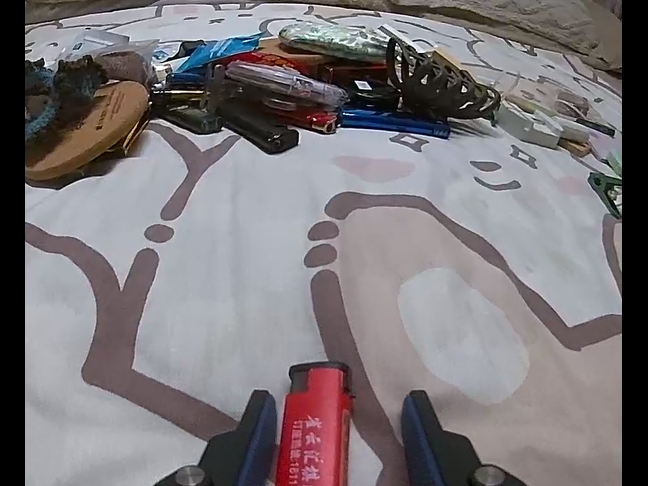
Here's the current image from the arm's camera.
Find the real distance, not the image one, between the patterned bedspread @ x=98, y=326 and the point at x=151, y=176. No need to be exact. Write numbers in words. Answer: Ten centimetres.
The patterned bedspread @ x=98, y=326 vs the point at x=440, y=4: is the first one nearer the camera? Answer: Yes.
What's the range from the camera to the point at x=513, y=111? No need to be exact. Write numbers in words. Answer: Thirty-one centimetres.
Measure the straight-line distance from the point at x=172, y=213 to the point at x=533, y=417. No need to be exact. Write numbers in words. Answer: Seventeen centimetres.
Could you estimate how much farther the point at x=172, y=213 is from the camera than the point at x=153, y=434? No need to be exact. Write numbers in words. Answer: Eight centimetres.
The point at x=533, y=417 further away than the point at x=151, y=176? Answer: No.
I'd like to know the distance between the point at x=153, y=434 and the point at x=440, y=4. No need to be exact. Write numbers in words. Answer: Ninety-three centimetres.
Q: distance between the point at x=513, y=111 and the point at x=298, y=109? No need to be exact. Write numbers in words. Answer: Twenty centimetres.
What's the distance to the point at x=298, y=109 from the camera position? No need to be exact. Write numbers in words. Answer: Twenty-six centimetres.
